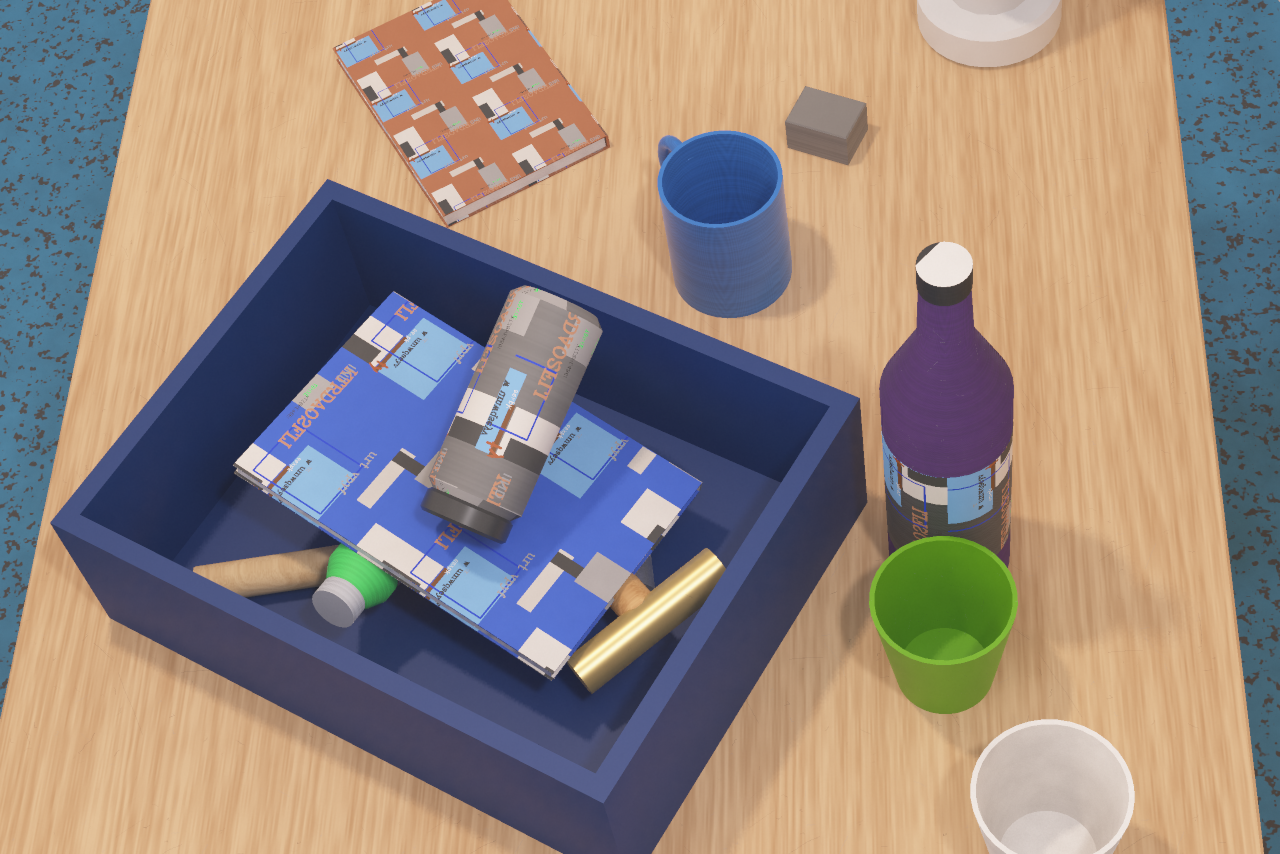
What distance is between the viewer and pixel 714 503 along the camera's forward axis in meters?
1.52

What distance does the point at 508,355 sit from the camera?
1.39 m

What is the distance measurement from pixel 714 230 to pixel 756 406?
0.14 meters

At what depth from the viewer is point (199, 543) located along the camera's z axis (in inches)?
61.19

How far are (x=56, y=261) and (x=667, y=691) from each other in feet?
4.93

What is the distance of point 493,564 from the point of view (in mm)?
1429

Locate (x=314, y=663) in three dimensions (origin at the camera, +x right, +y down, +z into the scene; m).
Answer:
(-0.190, 0.138, 1.370)

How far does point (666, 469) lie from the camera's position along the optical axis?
1.48 meters

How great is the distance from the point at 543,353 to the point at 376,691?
221 millimetres

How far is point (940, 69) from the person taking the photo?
1711 millimetres

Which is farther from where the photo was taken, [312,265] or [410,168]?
[410,168]

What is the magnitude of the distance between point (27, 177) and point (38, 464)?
40.5 cm

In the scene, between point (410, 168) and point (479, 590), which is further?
point (410, 168)

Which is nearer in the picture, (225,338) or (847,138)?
(225,338)

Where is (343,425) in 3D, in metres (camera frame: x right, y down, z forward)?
(-0.186, -0.001, 1.471)

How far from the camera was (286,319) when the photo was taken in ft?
5.12

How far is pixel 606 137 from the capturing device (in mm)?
1697
